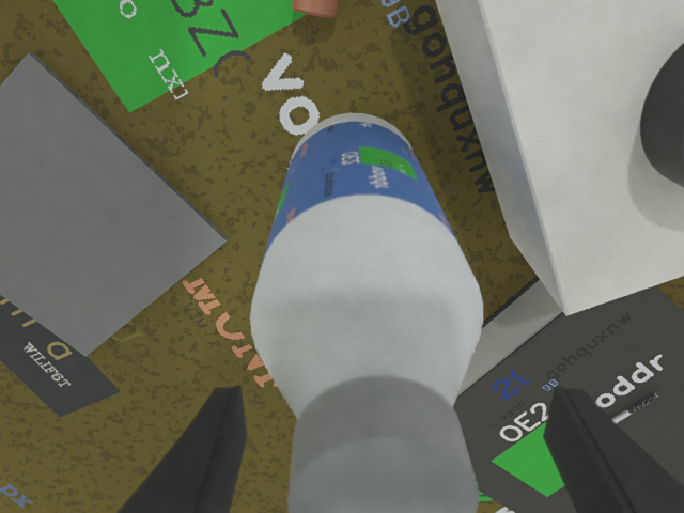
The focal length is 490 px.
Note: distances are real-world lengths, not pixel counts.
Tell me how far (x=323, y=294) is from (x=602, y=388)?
191 mm

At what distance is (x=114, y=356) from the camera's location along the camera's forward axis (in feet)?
0.849

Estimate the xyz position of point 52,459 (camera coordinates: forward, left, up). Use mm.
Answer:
(295, 172, -121)

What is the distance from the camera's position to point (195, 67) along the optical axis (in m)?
0.193

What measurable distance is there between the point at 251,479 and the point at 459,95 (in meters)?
0.250

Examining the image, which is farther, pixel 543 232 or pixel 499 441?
pixel 499 441

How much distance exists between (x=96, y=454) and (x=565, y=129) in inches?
11.85

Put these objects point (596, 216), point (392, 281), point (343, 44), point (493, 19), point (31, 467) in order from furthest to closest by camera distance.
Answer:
1. point (31, 467)
2. point (343, 44)
3. point (596, 216)
4. point (493, 19)
5. point (392, 281)

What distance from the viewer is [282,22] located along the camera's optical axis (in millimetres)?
185

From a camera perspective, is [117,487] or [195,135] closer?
[195,135]

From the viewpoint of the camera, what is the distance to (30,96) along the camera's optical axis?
194 millimetres

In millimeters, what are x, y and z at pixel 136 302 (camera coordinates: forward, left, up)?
(240, 100, -23)

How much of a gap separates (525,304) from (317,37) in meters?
0.151

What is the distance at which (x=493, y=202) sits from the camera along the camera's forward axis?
0.220 m

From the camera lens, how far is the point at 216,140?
20.6 cm

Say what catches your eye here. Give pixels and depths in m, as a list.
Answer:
- bolt [634,407]: 0.233 m
- bottle [368,326]: 0.091 m
- box [574,136]: 0.142 m
- book [569,354]: 0.221 m
- tile [84,215]: 0.218 m

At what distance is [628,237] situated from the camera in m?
0.157

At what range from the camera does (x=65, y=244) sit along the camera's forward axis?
22.4 cm
